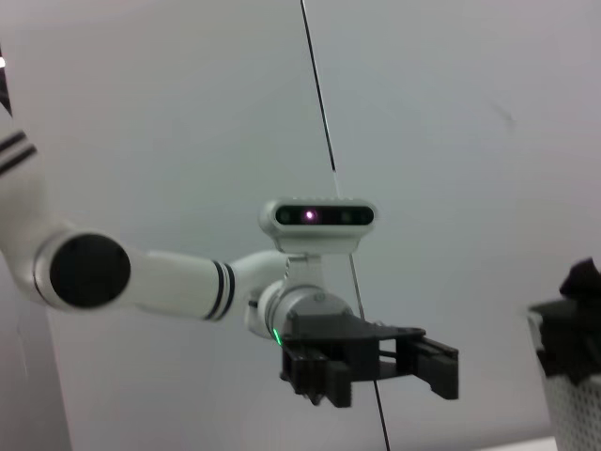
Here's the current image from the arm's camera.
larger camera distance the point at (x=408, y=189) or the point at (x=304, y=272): the point at (x=408, y=189)
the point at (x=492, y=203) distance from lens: 29 inches
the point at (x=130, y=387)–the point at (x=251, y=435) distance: 7 inches
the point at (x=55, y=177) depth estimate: 29 inches
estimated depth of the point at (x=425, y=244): 29 inches
